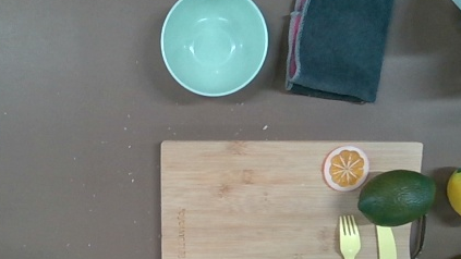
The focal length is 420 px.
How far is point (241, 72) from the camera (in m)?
0.493
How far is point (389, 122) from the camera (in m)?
0.532
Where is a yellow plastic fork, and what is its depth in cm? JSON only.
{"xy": [351, 243], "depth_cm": 53.6}
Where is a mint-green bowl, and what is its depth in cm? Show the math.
Position in the image: (215, 31)
Edges: (161, 41), (267, 41)
Apparent span = 267 − 161 = 106 px
Real span ≈ 12.0 cm
Depth = focal length × real span / apparent span = 420 × 12.0 / 106 = 47.5 cm
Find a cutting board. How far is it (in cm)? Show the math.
Position in the image: (252, 250)
Edges: (161, 229), (374, 229)
Apparent span = 374 − 161 = 213 px
Real span ≈ 27.5 cm
Depth = focal length × real span / apparent span = 420 × 27.5 / 213 = 54.2 cm
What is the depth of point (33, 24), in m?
0.526
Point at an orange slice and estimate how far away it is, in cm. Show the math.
Position in the image: (346, 167)
Edges: (323, 168), (368, 168)
Apparent span = 368 − 323 = 45 px
Real span ≈ 5.7 cm
Depth = focal length × real span / apparent span = 420 × 5.7 / 45 = 53.2 cm
